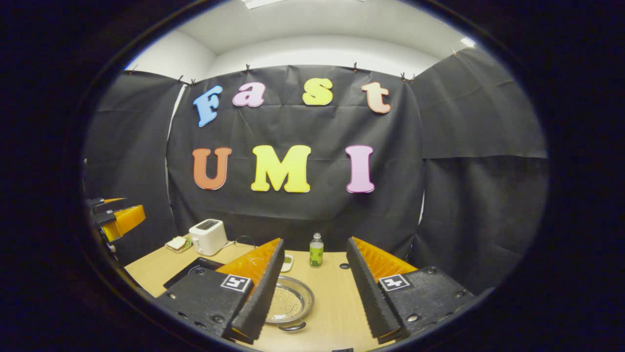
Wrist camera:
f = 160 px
The distance between the lens and the point at (x=260, y=97) is 879 mm.
The distance between the lens and the point at (x=302, y=284) is 477 mm.
Looking through the camera, the point at (x=182, y=219) is about 855 mm away.
As far as I can tell, the point at (x=324, y=92) is 894 mm from the camera.
